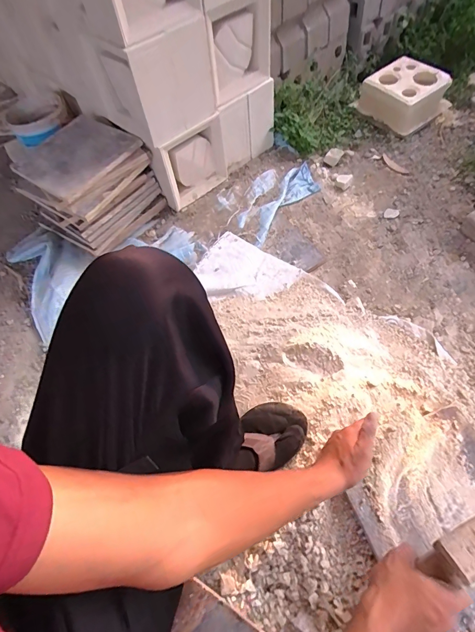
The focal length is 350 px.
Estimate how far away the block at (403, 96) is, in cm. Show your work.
Opposite edges: (366, 77), (439, 113)
Actual size ≈ 28.4 cm
Size in pixels = √((439 − 366)² + (113 − 77)²) = 81 px
Distance = focal length × actual size ÷ size in pixels = 350 × 28.4 ÷ 81 = 122.7 cm
